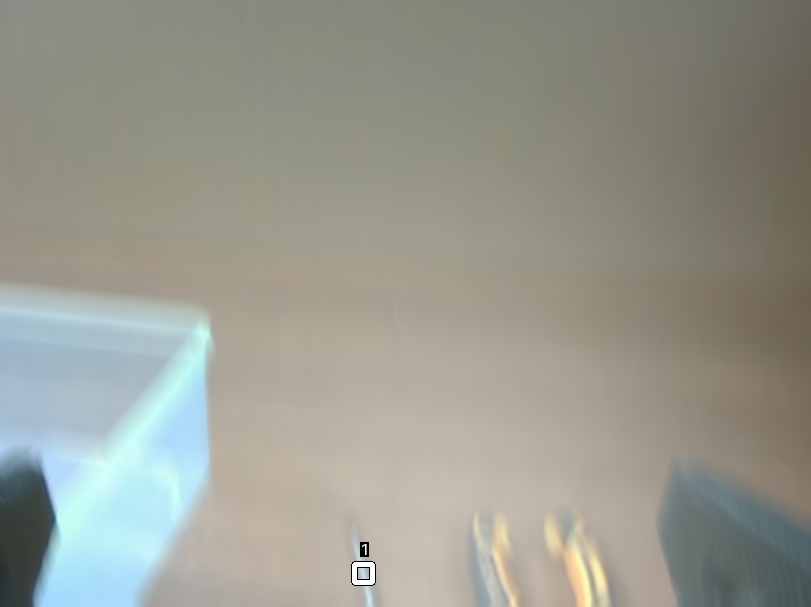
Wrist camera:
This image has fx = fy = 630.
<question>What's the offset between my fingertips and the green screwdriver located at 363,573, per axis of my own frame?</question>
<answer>Right: 1 mm / down: 195 mm / forward: 145 mm.</answer>
